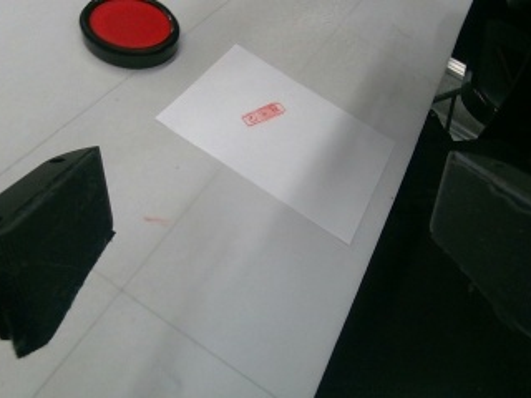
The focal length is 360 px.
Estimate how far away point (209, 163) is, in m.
0.227
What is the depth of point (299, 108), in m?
0.269
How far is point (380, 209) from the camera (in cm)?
24.1
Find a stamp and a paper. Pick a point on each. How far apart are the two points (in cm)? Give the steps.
Stamp: at (272, 110), depth ≈ 26.2 cm
Paper: at (309, 153), depth ≈ 25.0 cm
Gap in the image plane ≈ 4.1 cm
Depth gap = 26.2 − 25.0 = 1.2 cm
Distance = √(gap in the image plane² + depth gap²) = √(4.1² + 1.2²) = 4.3 cm
